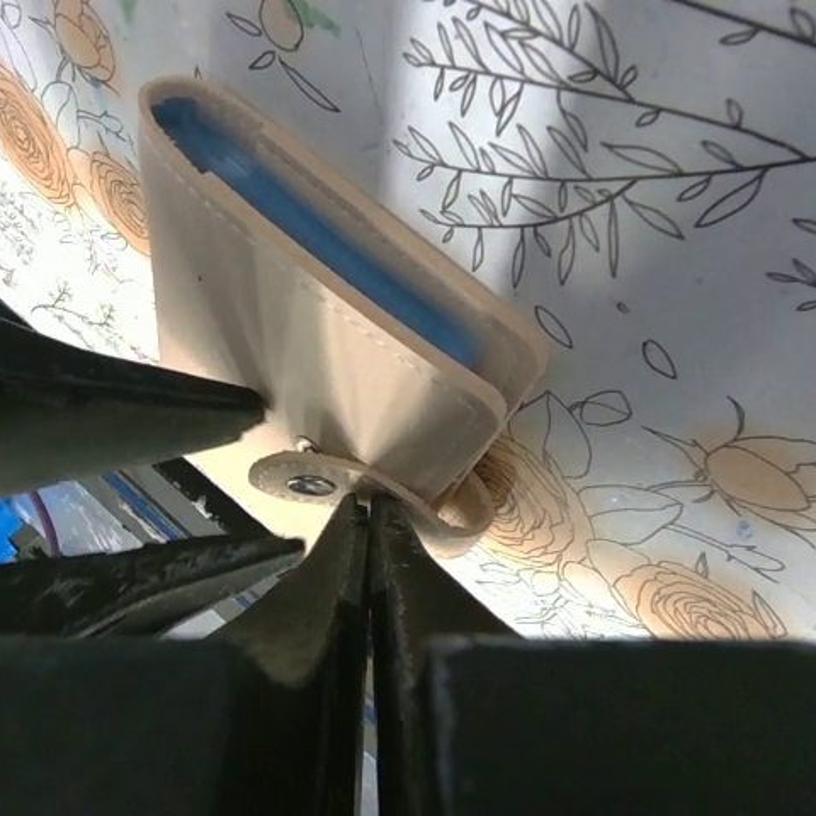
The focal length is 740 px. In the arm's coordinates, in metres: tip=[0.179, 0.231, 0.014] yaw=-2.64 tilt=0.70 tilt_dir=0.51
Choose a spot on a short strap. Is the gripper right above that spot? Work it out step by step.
Short strap: pixel (303, 481)
Where the gripper would land: (414, 464)
Gap right in the picture ≈ -0.011 m
Gap up in the picture ≈ 0.006 m, after correcting for the viewing angle (in raw pixels, the point is below the landing spot)
Picture right, in the arm's axes = (cos(yaw), sin(yaw)) = (cos(-2.64), sin(-2.64)) = (-0.877, -0.481)
Picture up, in the arm's axes = (-sin(yaw), cos(yaw)) = (0.481, -0.877)
Move = gap right × picture right + gap up × picture up = -0.011 × (-0.877, -0.481) + 0.006 × (0.481, -0.877) = (0.013, 0.000) m
New position = tip + move = (0.179, 0.231) + (0.013, 0.000) = (0.192, 0.231) m
Distance to move = √(0.013² + 0.000²) = 0.013 m
Lined up (within 0.02 m)? 0.013 < 0.02, so yes
